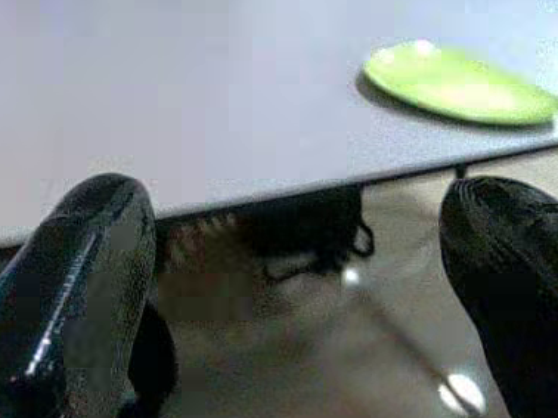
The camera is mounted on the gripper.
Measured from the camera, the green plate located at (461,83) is 64.4 cm away.
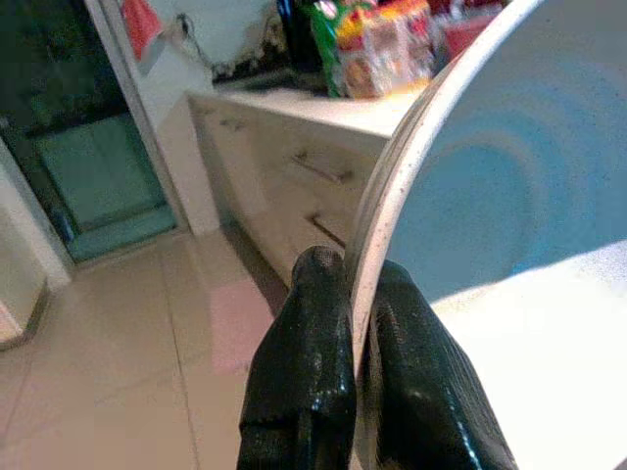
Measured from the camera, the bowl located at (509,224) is 14.6 cm away.
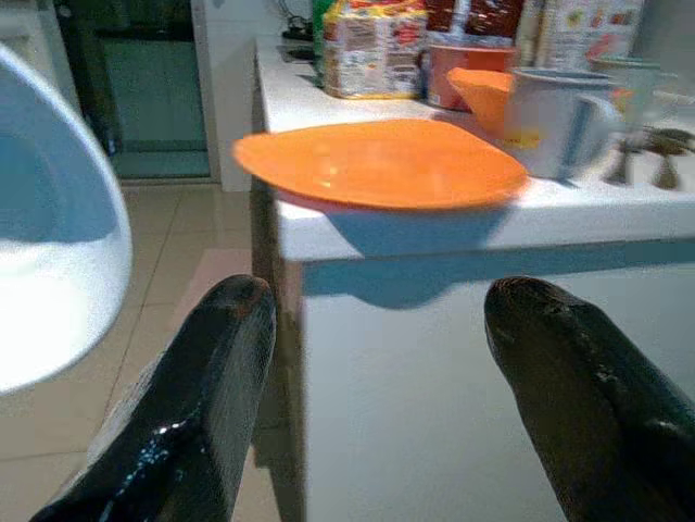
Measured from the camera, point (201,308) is 7.9 cm away.
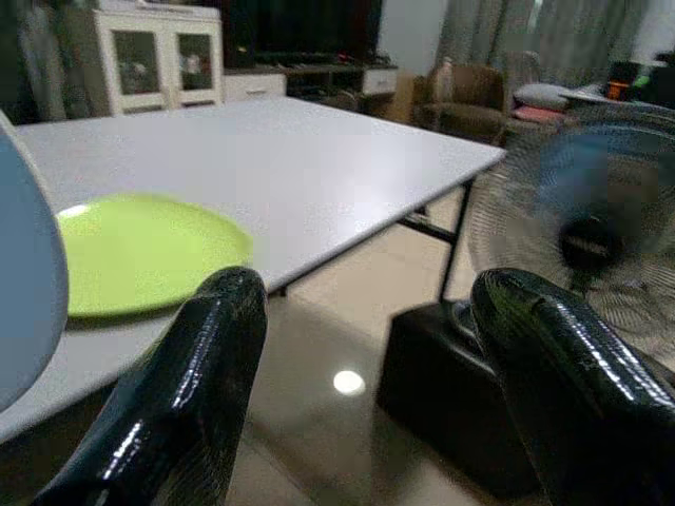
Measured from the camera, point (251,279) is 9.3 cm away.
